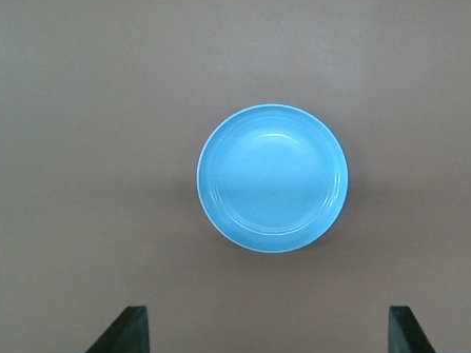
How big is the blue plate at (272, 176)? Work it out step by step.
Physical size: about 19.5 cm
Opposite edges: (197, 178), (347, 178)
Size in pixels = 347 - 197 = 150 px
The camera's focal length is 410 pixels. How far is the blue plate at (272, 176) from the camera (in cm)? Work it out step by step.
Distance from the camera = focal length * physical size / size in pixels = 410 * 19.5 / 150 = 53.3 cm
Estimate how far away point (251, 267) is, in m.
0.57
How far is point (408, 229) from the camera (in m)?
0.57
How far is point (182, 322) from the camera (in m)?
0.58
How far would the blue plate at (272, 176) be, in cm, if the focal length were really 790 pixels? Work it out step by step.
Distance from the camera = focal length * physical size / size in pixels = 790 * 19.5 / 150 = 102.7 cm
